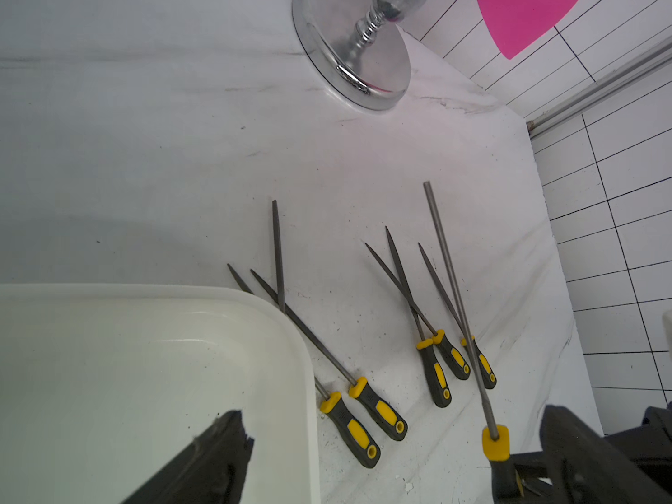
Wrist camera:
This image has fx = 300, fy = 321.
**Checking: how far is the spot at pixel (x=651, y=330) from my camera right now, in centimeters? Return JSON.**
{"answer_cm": 46.9}

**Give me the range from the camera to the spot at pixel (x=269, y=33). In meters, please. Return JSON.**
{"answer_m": 0.305}

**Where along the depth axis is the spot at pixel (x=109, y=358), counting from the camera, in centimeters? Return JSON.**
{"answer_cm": 18.6}

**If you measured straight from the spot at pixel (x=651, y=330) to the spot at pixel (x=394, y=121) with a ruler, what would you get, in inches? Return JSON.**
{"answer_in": 22.7}

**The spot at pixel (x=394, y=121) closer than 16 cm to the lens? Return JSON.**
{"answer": false}

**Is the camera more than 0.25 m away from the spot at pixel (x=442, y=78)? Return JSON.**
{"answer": true}

